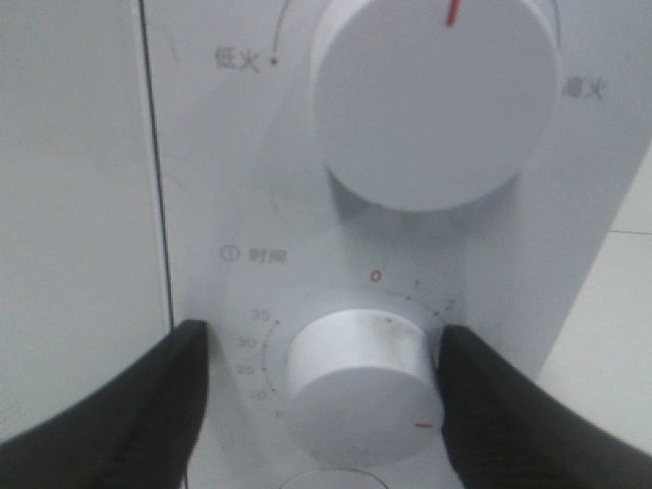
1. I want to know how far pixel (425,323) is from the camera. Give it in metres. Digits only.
0.120
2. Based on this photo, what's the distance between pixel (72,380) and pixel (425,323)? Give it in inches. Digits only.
3.5
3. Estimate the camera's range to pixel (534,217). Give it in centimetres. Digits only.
10.5
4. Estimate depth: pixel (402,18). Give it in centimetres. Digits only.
6.9
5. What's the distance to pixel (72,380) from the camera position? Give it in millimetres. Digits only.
130
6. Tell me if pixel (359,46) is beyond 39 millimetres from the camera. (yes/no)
Yes.
